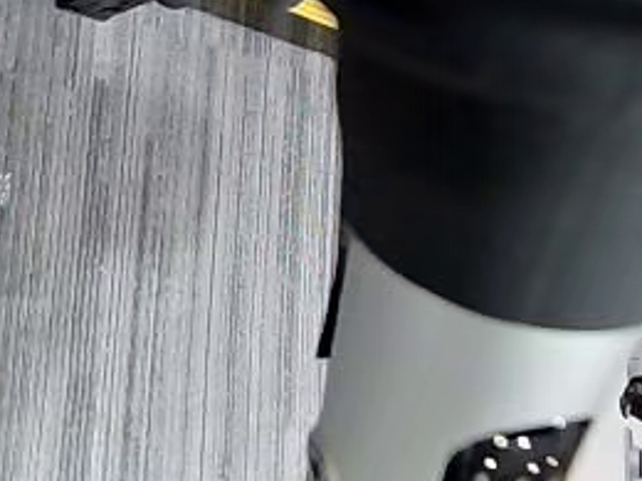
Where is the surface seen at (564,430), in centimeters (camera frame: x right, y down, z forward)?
(2.4, 1.9, 7.8)

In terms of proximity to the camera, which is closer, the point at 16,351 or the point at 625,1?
the point at 625,1

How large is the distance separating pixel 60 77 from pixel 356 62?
646 mm

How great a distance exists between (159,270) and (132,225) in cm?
5.3

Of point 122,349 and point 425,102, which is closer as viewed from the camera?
point 425,102

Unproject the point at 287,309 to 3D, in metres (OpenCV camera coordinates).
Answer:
(-0.041, 0.075, 0.841)

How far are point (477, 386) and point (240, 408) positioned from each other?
743 mm

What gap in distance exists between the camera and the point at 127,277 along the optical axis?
0.699m

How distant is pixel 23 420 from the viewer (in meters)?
0.636

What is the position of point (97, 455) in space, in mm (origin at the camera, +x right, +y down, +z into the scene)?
(-208, 196, 684)

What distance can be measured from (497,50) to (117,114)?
67.7cm

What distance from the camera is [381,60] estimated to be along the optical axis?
6.0cm

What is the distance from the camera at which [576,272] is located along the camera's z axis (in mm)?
66

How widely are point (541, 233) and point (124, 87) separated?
68.3cm

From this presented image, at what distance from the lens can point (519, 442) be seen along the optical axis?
7.6 cm

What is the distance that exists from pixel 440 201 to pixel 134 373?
0.680m

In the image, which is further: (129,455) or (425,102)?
(129,455)

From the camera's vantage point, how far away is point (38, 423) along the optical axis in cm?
64.5

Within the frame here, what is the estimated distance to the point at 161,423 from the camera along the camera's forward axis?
72.8 cm

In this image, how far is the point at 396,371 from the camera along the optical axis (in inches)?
3.01

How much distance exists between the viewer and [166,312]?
2.396ft
